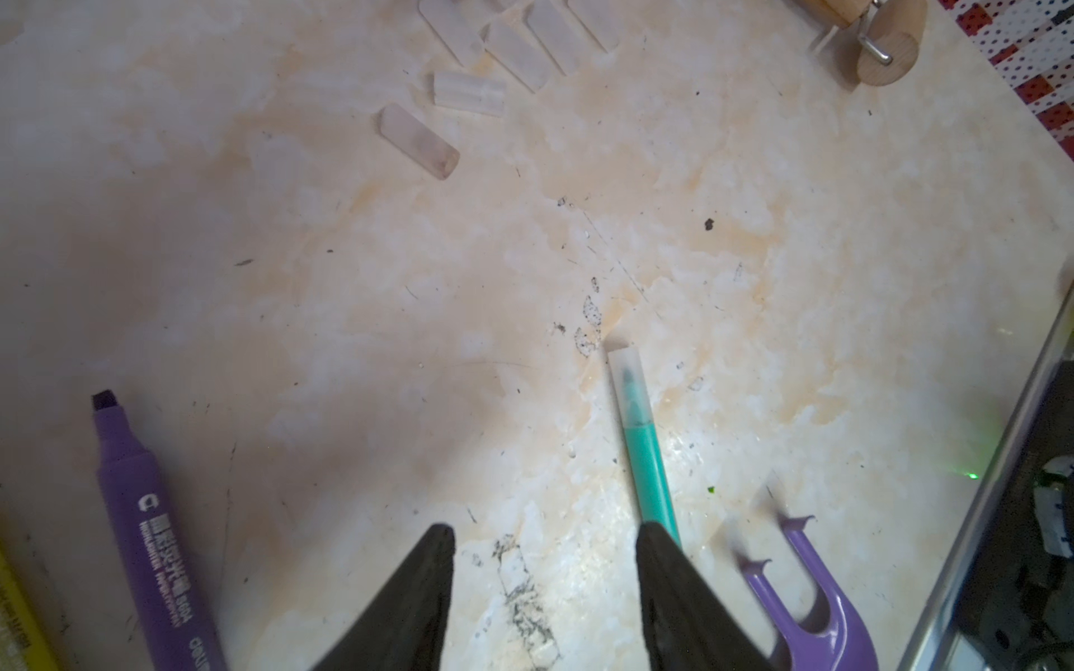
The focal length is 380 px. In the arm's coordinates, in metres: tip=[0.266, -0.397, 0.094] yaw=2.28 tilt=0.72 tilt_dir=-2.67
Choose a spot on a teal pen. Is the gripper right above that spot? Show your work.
Teal pen: pixel (632, 395)
Where the gripper would land: (507, 492)
Error right in the picture ≈ 0.058 m
Error up in the picture ≈ 0.041 m
Picture right, in the arm's axes = (cos(yaw), sin(yaw)) = (cos(2.28), sin(2.28)) = (-0.651, 0.759)
Picture up, in the arm's axes = (-sin(yaw), cos(yaw)) = (-0.759, -0.651)
Move = error right × picture right + error up × picture up = 0.058 × (-0.651, 0.759) + 0.041 × (-0.759, -0.651) = (-0.069, 0.017) m
Goal = tip + move = (0.266, -0.397) + (-0.069, 0.017) = (0.197, -0.380) m
Length of the move = √((-0.069)² + 0.017²) = 0.071 m
Lined up (within 0.02 m)? 0.071 ≥ 0.02, so no
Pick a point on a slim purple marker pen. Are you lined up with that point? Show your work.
Slim purple marker pen: pixel (177, 623)
Where the gripper would land: (507, 492)
Error right in the picture ≈ -0.117 m
Error up in the picture ≈ -0.035 m
Picture right, in the arm's axes = (cos(yaw), sin(yaw)) = (cos(2.28), sin(2.28)) = (-0.651, 0.759)
Picture up, in the arm's axes = (-sin(yaw), cos(yaw)) = (-0.759, -0.651)
Move = error right × picture right + error up × picture up = -0.117 × (-0.651, 0.759) + (-0.035) × (-0.759, -0.651) = (0.103, -0.066) m
Goal = tip + move = (0.266, -0.397) + (0.103, -0.066) = (0.369, -0.463) m
Length of the move = √(0.103² + (-0.066)²) = 0.122 m
Lined up (within 0.02 m)? 0.122 ≥ 0.02, so no
